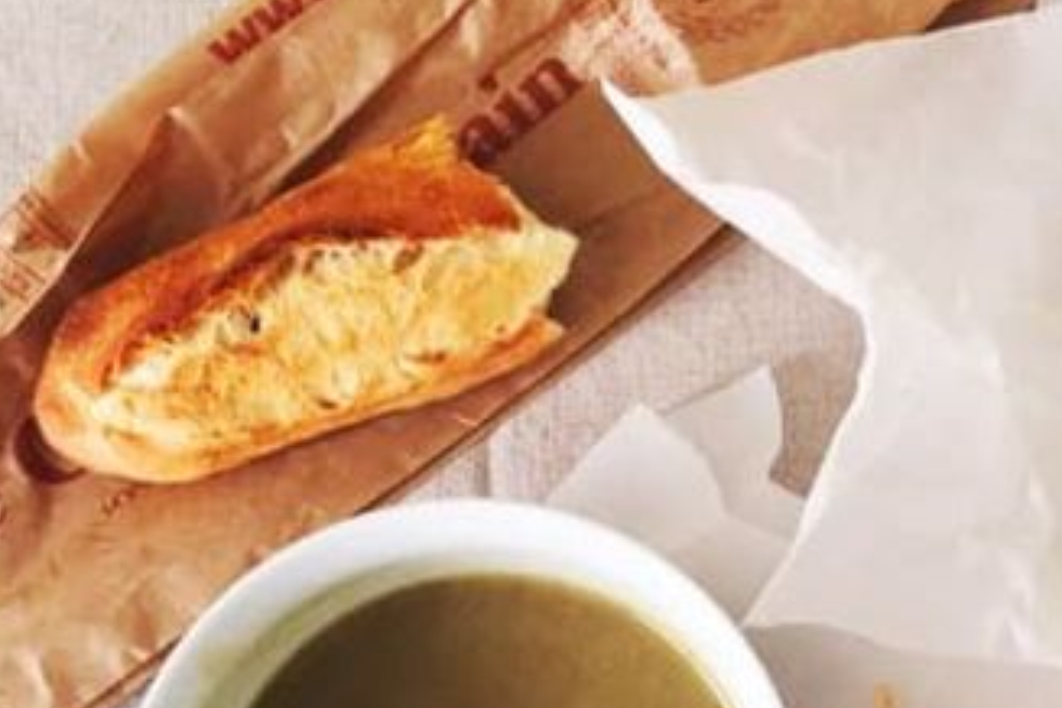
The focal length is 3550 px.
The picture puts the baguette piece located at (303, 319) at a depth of 28 inches.
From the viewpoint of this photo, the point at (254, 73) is 28 inches away.
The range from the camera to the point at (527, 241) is 28 inches.
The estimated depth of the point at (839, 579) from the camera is 28 inches.
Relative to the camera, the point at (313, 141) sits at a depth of 28 inches.
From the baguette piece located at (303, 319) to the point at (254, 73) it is 2 inches.
